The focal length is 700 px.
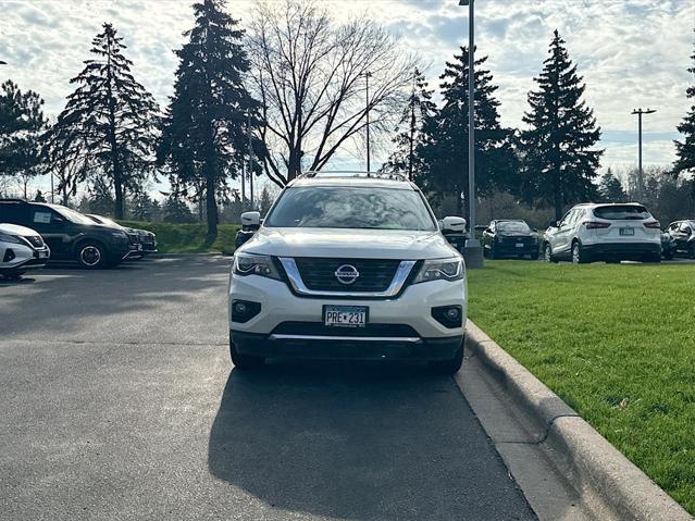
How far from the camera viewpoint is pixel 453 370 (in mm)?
6270

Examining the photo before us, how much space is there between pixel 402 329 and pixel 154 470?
229 centimetres

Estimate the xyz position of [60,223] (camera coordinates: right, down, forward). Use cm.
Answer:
(-747, -96, 1820)

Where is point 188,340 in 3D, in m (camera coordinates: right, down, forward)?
(-1.78, 0.90, 7.85)

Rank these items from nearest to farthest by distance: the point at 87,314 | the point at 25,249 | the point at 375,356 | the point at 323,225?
the point at 375,356 → the point at 323,225 → the point at 87,314 → the point at 25,249

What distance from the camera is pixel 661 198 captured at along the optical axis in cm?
6515

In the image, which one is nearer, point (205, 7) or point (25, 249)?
point (25, 249)

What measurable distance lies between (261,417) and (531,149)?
4928 centimetres

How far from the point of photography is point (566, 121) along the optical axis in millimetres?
49700

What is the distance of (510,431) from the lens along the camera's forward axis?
15.4 ft

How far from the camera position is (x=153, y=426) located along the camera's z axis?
4.67 m

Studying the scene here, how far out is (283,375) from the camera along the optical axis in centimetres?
625

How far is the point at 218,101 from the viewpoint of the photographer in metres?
37.7

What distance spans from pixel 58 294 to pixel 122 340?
5045 millimetres

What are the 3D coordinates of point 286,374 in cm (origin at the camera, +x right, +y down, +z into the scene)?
(-55, 103, 630)

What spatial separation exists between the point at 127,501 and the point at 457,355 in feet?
11.1

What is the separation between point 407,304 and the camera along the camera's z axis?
5477 mm

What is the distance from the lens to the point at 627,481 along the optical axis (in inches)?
130

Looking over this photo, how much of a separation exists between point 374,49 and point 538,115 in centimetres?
1767

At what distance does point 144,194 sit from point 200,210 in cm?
1879

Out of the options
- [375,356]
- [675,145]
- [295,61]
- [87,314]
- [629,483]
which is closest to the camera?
[629,483]

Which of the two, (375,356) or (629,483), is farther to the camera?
(375,356)
